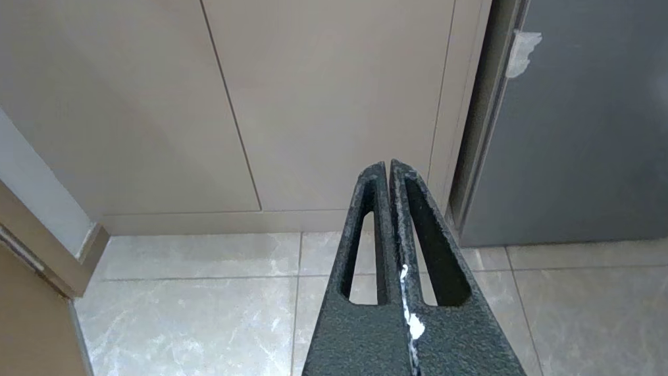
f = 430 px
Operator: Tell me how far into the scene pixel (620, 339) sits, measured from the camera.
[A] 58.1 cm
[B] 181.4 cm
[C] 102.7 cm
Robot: C
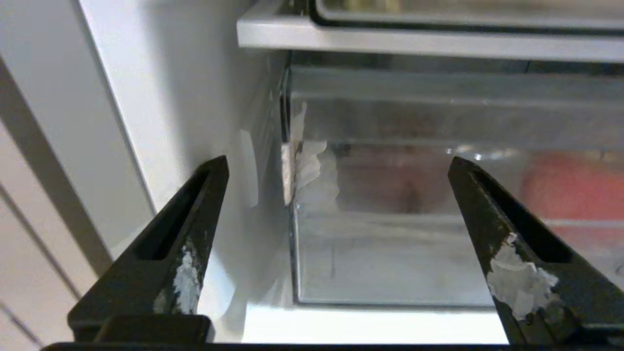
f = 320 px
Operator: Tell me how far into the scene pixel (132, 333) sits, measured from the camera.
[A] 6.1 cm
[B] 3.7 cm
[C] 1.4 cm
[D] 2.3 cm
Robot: A
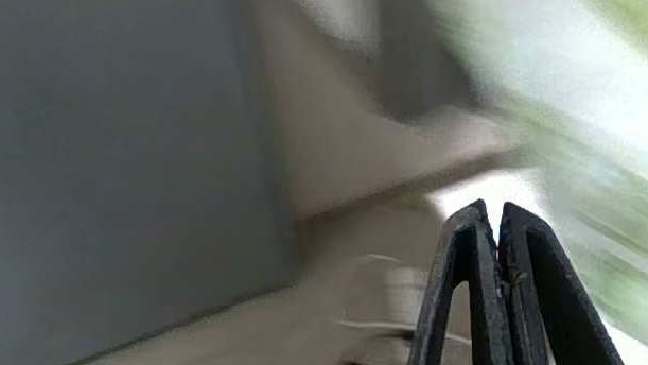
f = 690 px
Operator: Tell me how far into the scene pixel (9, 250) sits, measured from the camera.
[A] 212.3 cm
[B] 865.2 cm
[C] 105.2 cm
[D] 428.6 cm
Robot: C
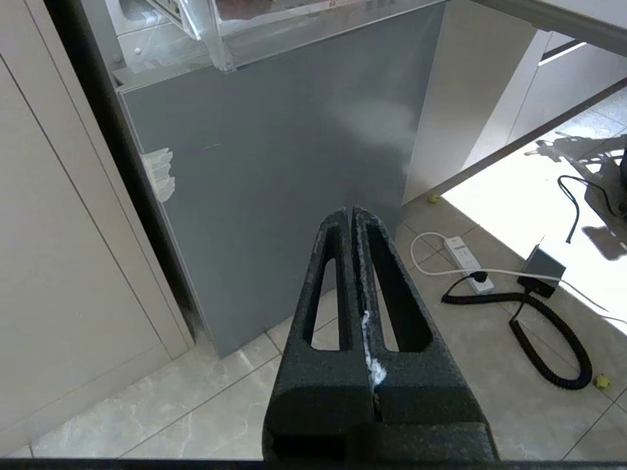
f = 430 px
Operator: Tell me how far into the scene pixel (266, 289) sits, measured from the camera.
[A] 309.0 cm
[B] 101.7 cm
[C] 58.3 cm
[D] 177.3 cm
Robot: B
